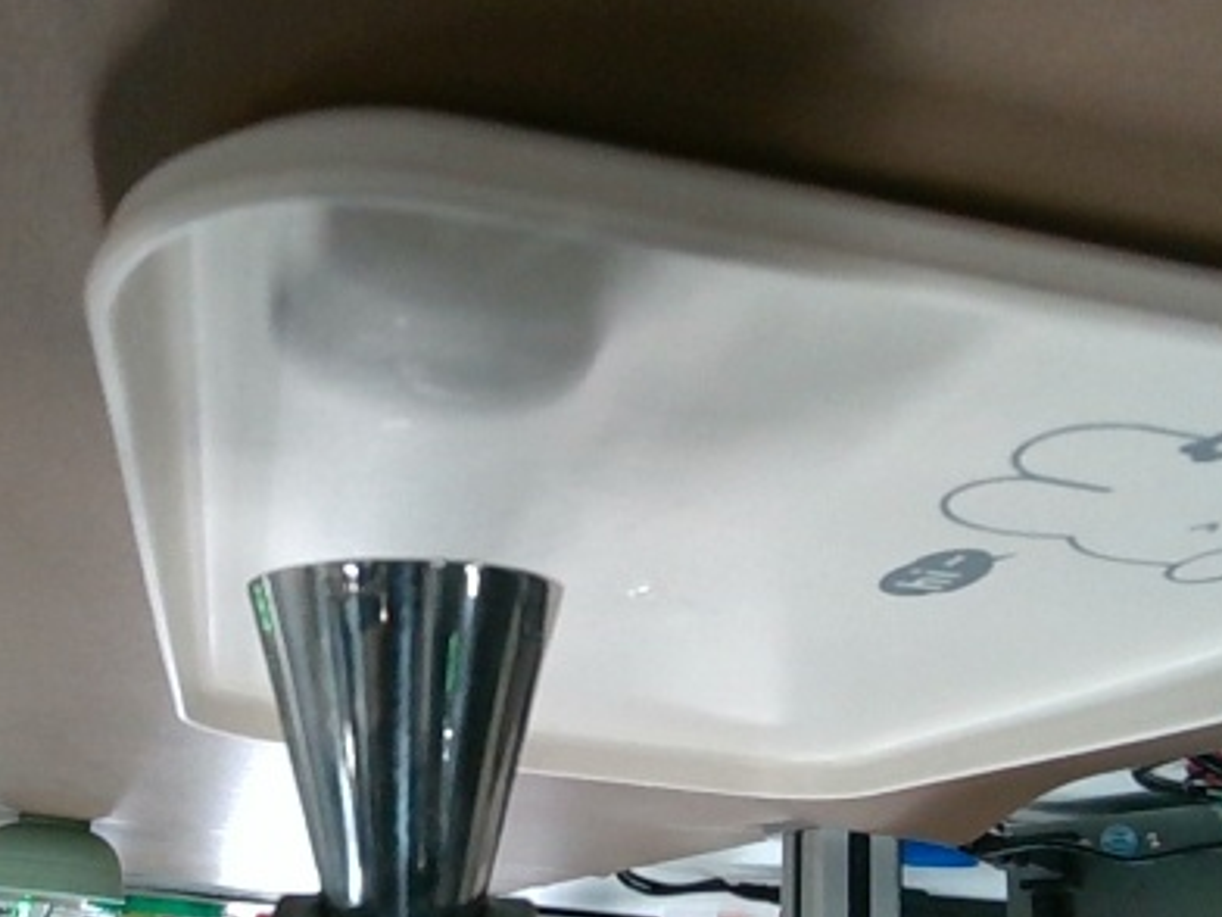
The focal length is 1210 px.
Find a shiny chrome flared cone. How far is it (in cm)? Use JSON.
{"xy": [400, 665], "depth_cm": 13.5}
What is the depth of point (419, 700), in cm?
13.6
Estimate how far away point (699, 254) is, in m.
0.119
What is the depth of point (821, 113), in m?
0.112
